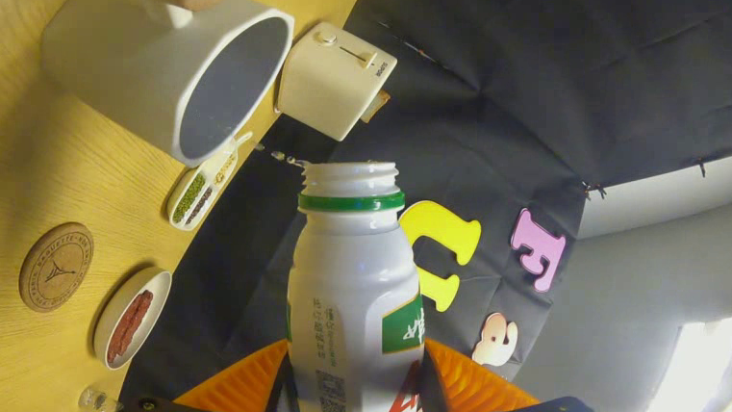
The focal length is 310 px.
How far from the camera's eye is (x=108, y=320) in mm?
237

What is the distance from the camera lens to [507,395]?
80mm

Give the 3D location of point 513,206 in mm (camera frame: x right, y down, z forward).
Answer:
(535, -2, 1060)

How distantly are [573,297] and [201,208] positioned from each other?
5.997 feet

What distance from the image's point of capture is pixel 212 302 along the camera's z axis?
685 mm

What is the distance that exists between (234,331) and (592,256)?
1904 mm

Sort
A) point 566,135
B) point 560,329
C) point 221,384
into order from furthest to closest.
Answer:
point 560,329 → point 566,135 → point 221,384

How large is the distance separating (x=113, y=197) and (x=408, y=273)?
26.3cm

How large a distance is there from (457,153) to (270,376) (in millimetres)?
991

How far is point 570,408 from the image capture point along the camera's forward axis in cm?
5.8

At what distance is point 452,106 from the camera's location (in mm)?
993

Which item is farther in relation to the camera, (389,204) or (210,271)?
(210,271)

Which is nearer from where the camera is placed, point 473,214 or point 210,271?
point 210,271

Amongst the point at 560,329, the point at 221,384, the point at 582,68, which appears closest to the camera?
the point at 221,384

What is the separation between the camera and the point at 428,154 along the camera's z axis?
3.137 ft

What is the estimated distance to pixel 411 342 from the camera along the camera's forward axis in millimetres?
103

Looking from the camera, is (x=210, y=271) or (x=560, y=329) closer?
(x=210, y=271)

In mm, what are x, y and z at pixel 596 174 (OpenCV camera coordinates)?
(1008, -168, 1103)

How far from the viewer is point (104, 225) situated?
21.3cm

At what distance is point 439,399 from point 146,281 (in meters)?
0.37

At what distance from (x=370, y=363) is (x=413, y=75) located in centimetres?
102.1

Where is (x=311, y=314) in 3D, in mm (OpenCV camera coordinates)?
(-18, 40, 96)

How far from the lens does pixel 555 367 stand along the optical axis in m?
1.20
